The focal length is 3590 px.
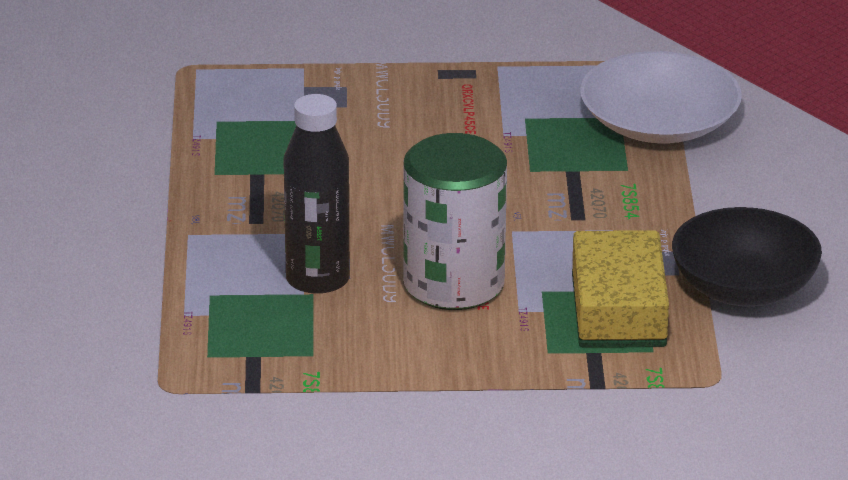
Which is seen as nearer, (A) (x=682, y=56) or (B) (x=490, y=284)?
(B) (x=490, y=284)

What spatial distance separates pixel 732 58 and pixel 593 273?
78.74 inches

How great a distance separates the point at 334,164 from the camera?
2.558 m

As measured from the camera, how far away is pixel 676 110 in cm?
282.0

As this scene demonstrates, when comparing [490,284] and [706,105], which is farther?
[706,105]

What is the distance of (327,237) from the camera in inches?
101.81

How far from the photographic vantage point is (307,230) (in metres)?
2.582

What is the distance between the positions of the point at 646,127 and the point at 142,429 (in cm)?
53.7

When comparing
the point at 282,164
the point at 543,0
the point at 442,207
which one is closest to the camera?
the point at 442,207

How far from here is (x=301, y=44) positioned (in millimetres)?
2913

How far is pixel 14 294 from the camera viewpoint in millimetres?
2610

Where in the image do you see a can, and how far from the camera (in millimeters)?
(454, 221), 2547 millimeters

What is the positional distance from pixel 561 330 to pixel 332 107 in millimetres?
230

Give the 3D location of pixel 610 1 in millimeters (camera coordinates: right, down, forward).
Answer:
(242, -309, 4653)

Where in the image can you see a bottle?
[316, 199]

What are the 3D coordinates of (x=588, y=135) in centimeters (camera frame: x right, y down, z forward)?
(12.8, -8.1, 279.6)

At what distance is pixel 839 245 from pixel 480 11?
436mm

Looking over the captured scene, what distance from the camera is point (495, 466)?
2.440 metres

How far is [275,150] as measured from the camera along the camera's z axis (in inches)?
109.26
